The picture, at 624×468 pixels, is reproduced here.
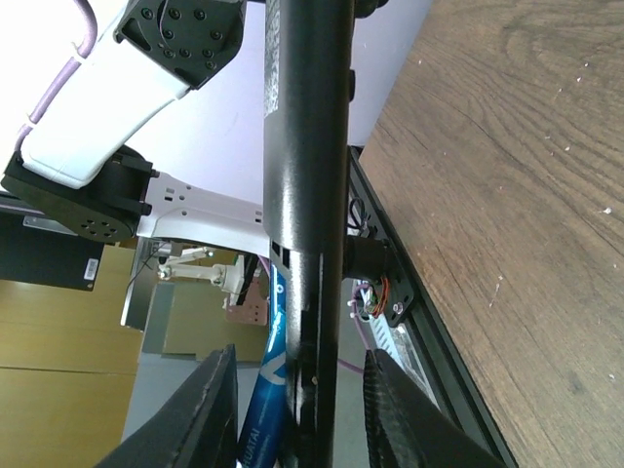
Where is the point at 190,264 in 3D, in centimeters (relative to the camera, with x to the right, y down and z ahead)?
(-48.5, 12.5, 154.1)

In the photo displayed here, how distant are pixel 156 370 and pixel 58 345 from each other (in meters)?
0.833

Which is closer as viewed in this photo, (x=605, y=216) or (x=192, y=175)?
(x=605, y=216)

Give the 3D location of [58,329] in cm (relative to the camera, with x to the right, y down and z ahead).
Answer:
(-216.4, 81.9, 324.4)

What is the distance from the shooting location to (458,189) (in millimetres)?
448

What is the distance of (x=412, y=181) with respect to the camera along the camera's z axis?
1.785 feet

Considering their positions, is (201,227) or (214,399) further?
(201,227)

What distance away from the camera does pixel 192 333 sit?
348.2 cm

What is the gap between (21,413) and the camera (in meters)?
2.929

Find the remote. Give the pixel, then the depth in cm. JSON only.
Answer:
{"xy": [307, 146], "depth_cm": 6.8}

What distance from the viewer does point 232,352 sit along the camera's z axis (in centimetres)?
9.0

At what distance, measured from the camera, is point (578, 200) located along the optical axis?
307 millimetres

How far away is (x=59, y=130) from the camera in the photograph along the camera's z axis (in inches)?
11.93

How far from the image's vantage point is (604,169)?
0.959 feet

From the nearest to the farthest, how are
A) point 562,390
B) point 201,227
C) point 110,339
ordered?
point 562,390, point 201,227, point 110,339

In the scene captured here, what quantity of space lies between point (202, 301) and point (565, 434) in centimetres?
358.0

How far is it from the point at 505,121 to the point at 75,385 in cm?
374.1

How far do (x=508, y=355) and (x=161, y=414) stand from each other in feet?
1.166
